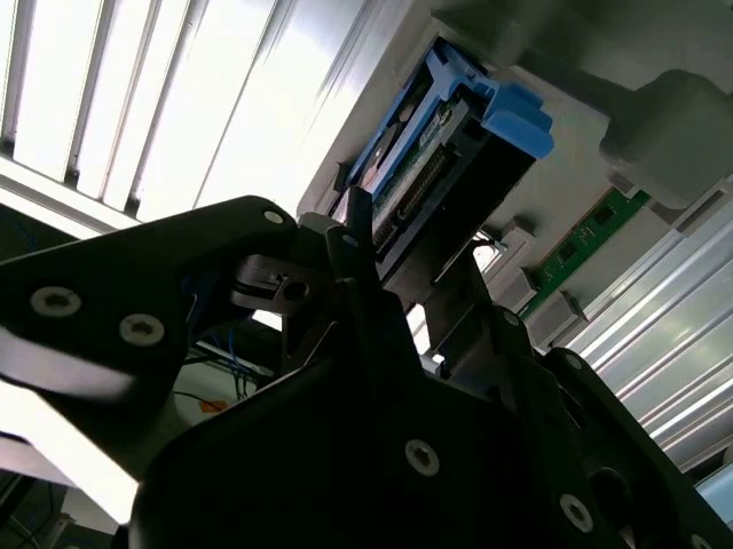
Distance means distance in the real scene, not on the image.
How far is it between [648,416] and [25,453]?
1.432 feet

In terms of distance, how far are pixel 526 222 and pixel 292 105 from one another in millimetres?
158

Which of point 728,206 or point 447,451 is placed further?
point 728,206

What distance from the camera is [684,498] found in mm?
90

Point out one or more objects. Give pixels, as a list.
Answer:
- disk (458, 150)

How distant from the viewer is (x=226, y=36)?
0.785ft

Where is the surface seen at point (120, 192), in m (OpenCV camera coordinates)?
(-0.159, -0.052, 0.293)

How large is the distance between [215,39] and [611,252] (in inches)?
10.56

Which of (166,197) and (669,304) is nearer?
(166,197)

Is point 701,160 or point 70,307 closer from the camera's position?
point 70,307

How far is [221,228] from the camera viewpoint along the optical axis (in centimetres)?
9.7

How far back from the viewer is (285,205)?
11.47 inches

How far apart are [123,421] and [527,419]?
6.7 cm

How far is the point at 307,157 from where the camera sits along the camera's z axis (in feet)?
0.897

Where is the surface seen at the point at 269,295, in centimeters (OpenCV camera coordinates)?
(-2.3, 0.6, 11.1)

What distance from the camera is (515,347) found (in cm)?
11.0

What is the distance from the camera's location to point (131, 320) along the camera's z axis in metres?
0.068

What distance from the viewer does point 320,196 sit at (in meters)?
0.280
